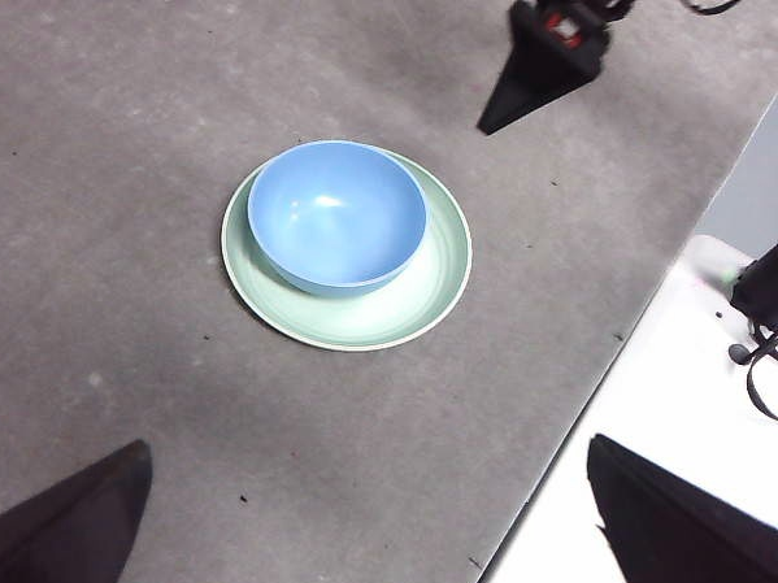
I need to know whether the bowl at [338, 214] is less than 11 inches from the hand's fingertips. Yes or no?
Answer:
no
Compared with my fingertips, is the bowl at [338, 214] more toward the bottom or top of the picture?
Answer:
top
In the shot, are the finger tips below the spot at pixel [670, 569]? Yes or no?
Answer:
no
